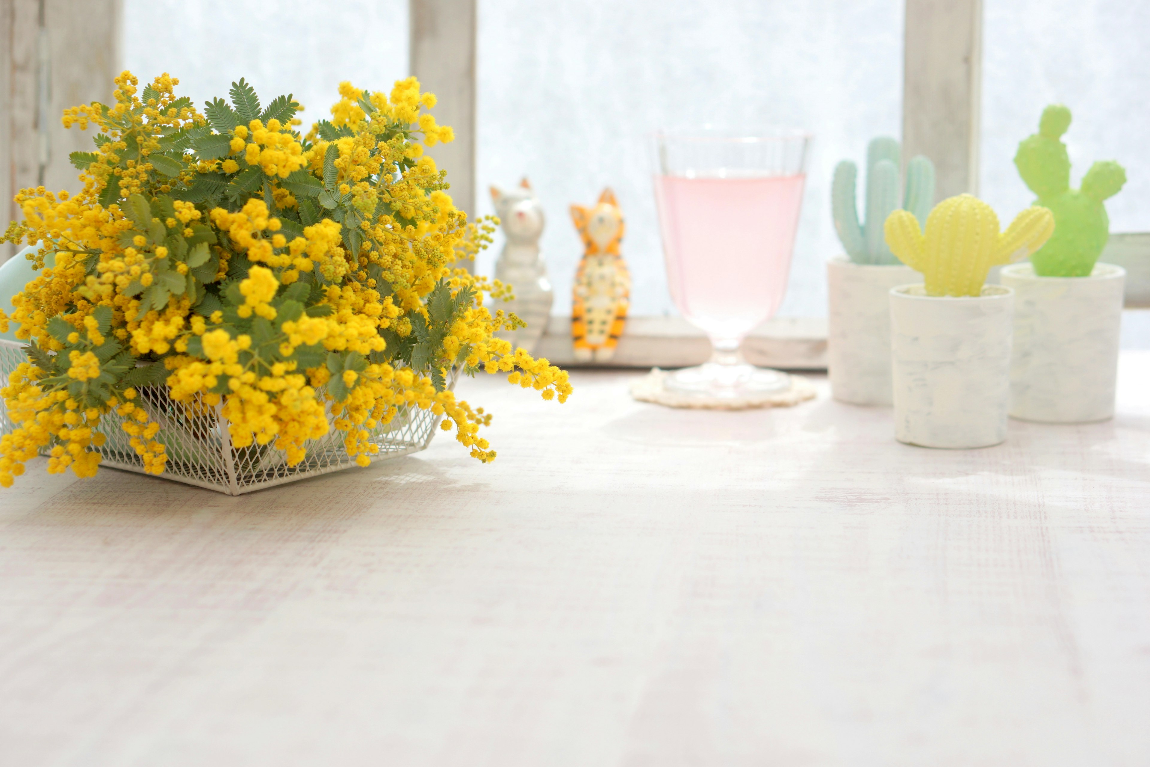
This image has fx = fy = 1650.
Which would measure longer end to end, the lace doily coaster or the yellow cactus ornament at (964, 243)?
The lace doily coaster.
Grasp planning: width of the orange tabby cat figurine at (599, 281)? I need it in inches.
1.2 inches.
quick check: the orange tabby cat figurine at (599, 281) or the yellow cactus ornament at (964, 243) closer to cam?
The yellow cactus ornament.
